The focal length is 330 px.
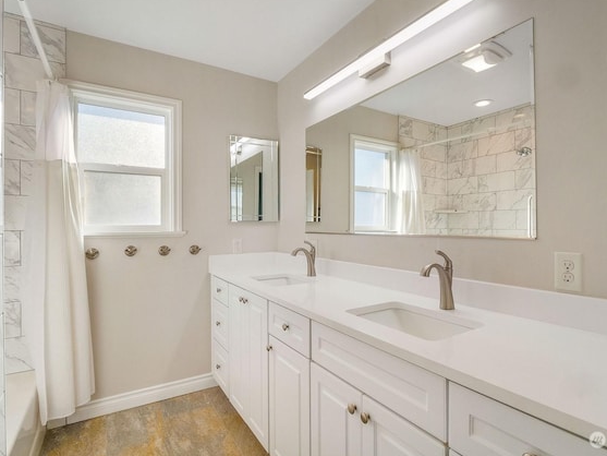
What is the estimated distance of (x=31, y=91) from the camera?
1979mm

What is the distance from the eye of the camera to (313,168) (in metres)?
2.27

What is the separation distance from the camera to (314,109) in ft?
7.46

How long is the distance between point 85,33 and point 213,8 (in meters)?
0.88

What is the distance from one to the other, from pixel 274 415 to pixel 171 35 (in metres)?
2.26

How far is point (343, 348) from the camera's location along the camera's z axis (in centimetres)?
110

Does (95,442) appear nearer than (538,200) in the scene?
No

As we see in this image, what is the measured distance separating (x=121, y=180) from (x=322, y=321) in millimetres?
1812

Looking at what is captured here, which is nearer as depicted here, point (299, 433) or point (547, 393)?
point (547, 393)

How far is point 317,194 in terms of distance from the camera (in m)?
2.23

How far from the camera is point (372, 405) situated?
0.97 m

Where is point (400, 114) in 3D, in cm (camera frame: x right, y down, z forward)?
(49, -57, 161)

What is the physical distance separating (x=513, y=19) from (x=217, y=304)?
220 cm

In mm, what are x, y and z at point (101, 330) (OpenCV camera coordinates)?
(-1272, 647, 2167)

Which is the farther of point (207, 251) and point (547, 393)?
point (207, 251)

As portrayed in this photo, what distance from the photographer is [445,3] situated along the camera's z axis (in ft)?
4.07

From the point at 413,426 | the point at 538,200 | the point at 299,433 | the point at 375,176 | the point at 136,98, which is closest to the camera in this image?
the point at 413,426

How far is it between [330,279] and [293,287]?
34 cm

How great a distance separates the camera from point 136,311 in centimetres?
226

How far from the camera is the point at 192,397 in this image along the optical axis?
234 centimetres

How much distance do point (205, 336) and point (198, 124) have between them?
5.09ft

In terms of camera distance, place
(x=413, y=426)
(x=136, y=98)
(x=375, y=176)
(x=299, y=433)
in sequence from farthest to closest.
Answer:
(x=136, y=98)
(x=375, y=176)
(x=299, y=433)
(x=413, y=426)

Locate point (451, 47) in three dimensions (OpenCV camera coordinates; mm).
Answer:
(624, -757, 1346)
